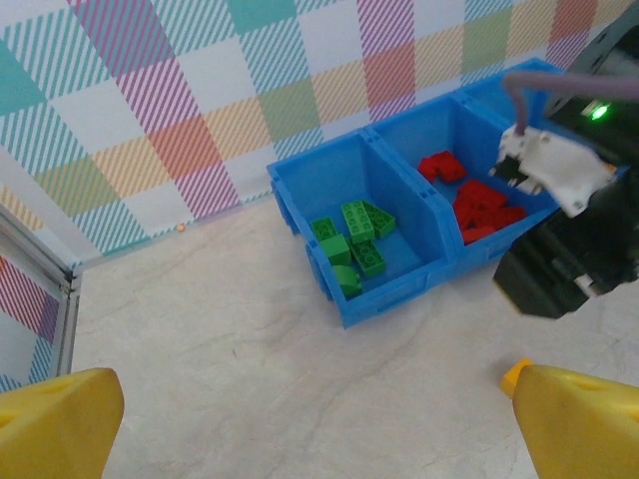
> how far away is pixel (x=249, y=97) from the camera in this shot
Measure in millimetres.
591 millimetres
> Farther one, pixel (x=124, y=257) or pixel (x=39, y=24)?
pixel (x=124, y=257)
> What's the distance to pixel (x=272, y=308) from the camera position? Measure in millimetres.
530 millimetres
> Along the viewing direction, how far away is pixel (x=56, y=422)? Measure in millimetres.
71 millimetres
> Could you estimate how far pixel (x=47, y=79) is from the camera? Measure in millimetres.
492 millimetres
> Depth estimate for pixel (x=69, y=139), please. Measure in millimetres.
547 millimetres
